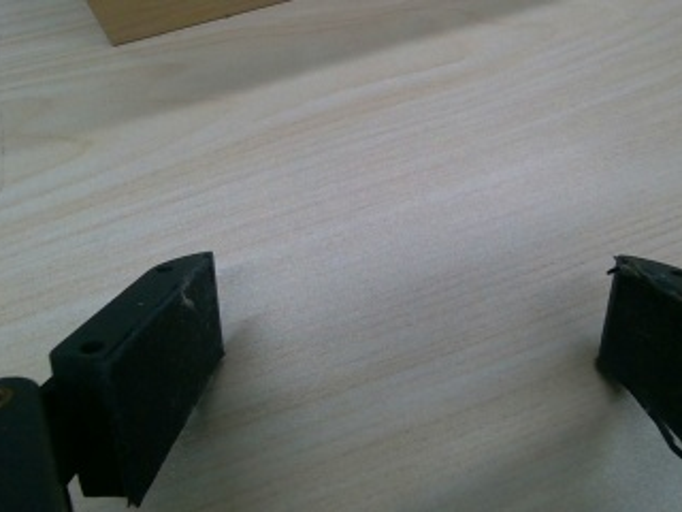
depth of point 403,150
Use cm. 12.5
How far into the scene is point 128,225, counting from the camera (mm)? 119
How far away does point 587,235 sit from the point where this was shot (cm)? 10.9
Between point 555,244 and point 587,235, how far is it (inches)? 0.3
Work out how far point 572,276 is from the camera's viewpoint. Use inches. 4.1
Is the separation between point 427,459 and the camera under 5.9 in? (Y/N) Y
